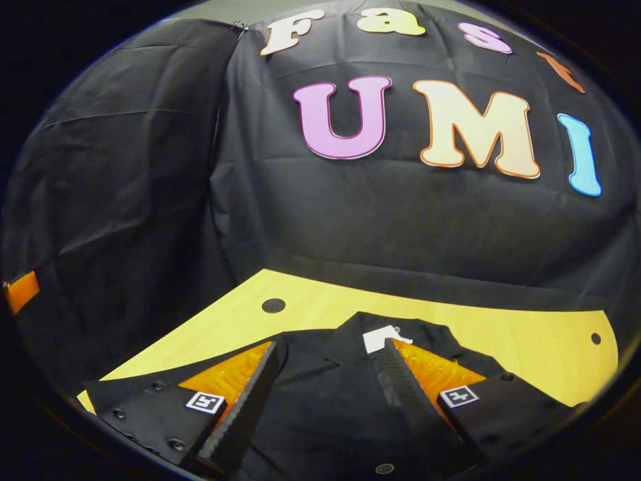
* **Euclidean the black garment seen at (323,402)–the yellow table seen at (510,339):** 373 millimetres
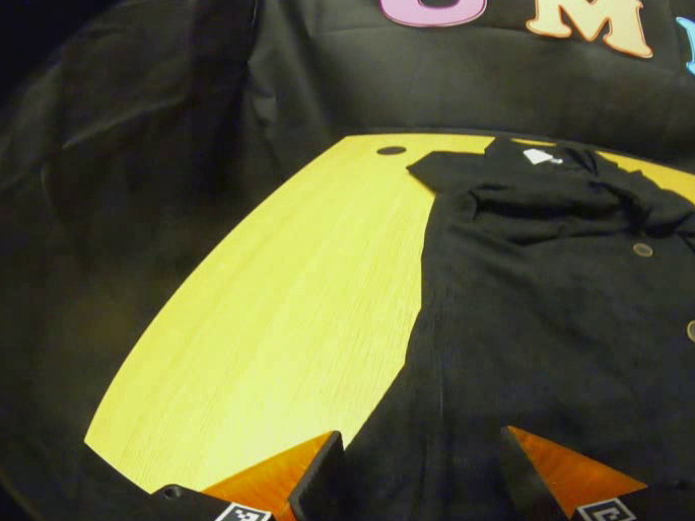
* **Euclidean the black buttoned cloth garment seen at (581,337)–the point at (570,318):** 18 millimetres
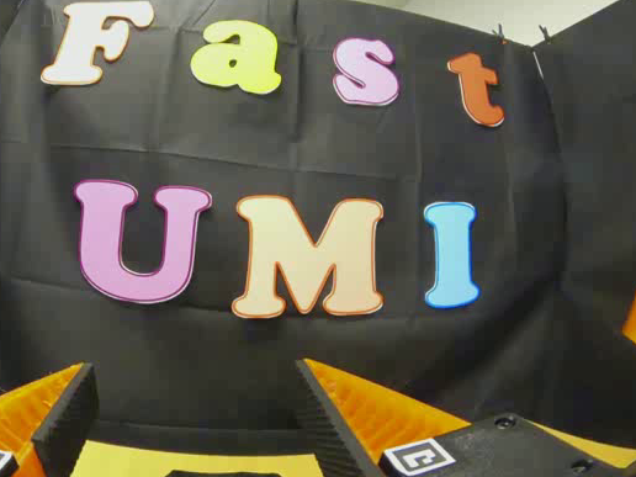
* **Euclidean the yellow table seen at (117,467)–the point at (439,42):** 1368 millimetres
